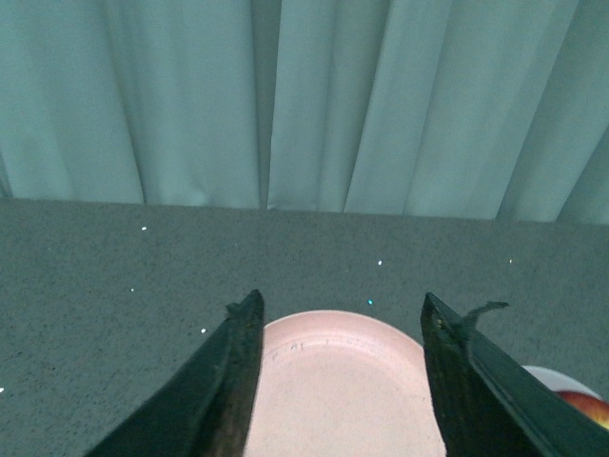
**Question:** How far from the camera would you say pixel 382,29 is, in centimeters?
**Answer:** I'd estimate 47.8 cm.

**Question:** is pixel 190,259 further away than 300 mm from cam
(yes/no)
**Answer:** yes

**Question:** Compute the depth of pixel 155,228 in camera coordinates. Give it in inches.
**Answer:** I'd say 21.9 in.

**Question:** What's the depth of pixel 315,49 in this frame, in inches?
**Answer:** 18.6 in from the camera.

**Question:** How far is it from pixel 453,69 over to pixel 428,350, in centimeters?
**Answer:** ~51.1 cm

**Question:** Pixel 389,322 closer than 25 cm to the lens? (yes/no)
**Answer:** no

